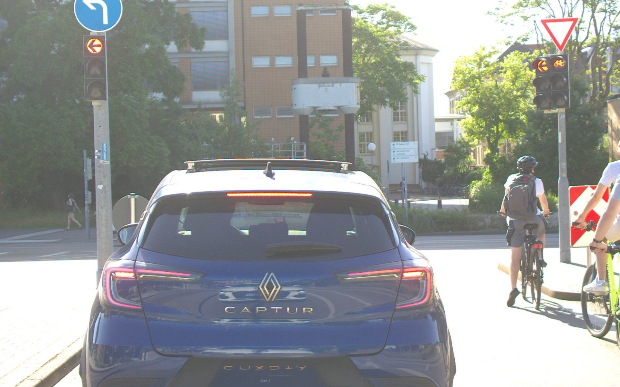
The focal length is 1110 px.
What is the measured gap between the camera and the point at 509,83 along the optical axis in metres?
78.7

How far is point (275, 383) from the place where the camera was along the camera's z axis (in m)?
4.88

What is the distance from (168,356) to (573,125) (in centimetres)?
3534

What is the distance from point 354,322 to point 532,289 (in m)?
8.57

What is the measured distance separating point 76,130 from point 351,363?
47.8 m

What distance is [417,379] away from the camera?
491cm

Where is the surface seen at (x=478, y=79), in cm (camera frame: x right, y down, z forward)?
(1217, -778, 7891)

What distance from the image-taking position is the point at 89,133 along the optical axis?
51359 mm

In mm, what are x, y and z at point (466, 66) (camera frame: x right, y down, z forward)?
(11389, -8783, 79396)

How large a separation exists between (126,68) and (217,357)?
50.4 meters

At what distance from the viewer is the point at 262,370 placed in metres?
4.88

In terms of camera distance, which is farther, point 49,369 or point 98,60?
point 98,60

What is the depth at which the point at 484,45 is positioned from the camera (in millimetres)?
79877

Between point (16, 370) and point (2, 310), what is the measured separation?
517 centimetres

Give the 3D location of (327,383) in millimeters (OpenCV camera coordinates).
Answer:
(86, 850, 4861)

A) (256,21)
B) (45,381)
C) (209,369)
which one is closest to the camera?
(209,369)

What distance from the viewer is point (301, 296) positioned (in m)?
4.85

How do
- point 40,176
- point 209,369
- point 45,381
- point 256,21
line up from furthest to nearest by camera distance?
point 256,21
point 40,176
point 45,381
point 209,369

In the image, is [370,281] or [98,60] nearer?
[370,281]

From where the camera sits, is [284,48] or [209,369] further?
[284,48]

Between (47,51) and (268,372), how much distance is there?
47.6m

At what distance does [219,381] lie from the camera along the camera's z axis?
4871mm

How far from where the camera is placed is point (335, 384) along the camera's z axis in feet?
15.8
